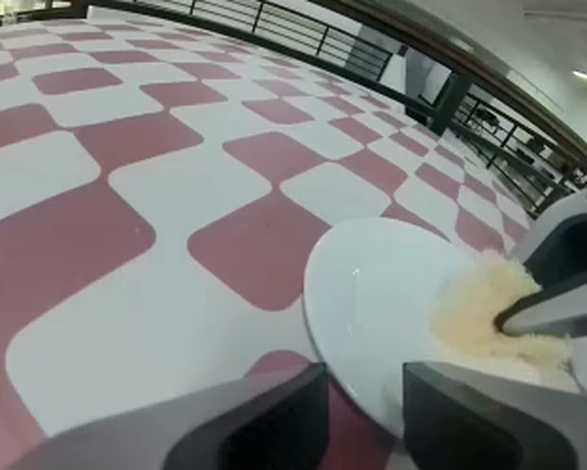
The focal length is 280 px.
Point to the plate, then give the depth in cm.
(378, 301), 14.8 cm

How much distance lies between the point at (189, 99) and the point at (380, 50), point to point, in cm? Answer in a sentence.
The straight-line distance between the point at (189, 99) and the point at (380, 50) is 553.1 cm.

